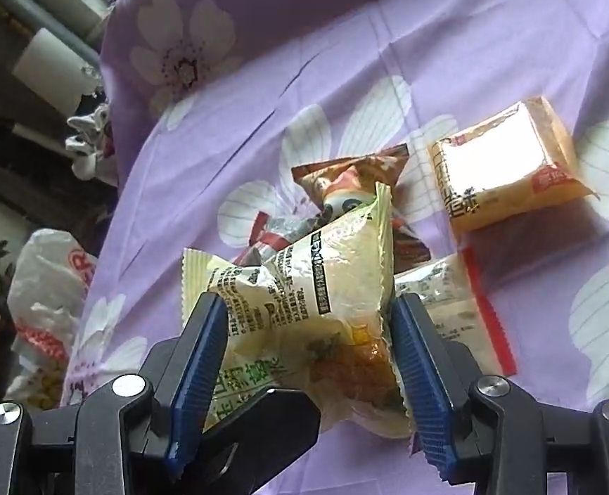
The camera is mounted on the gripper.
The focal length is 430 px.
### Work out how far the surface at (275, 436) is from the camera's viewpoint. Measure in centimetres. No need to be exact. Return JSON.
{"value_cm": 9}

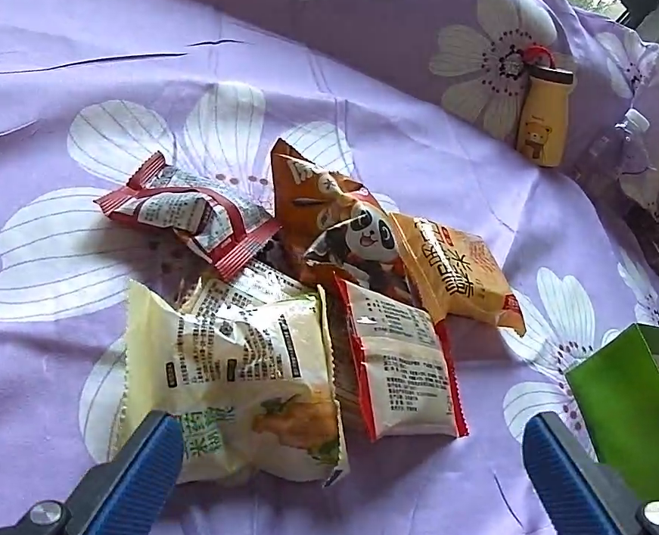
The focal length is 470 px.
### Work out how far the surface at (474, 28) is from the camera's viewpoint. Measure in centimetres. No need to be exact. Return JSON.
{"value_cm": 52}

